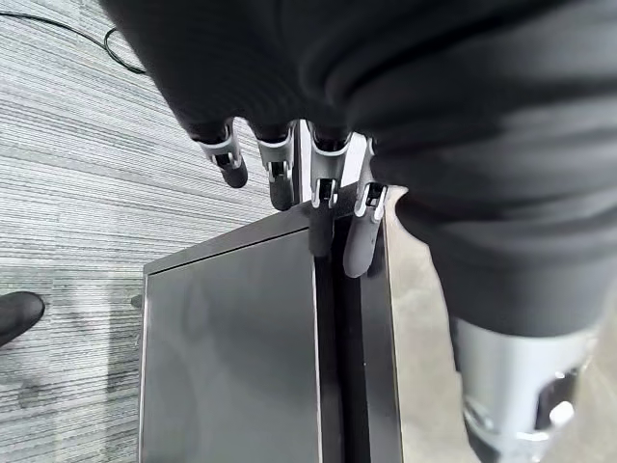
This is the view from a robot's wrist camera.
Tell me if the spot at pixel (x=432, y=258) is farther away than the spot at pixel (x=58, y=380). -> No
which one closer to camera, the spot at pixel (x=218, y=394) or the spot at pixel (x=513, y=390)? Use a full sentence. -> Out of the spot at pixel (x=218, y=394) and the spot at pixel (x=513, y=390), closest to the camera is the spot at pixel (x=513, y=390).
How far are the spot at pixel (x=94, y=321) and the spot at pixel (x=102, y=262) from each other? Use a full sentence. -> The segment joining the spot at pixel (x=94, y=321) and the spot at pixel (x=102, y=262) has a length of 11.3 cm.
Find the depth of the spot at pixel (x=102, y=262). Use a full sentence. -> The spot at pixel (x=102, y=262) has a depth from the camera of 59.3 cm.
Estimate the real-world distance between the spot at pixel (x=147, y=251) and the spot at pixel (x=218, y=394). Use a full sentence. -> The spot at pixel (x=147, y=251) and the spot at pixel (x=218, y=394) are 48.9 cm apart.
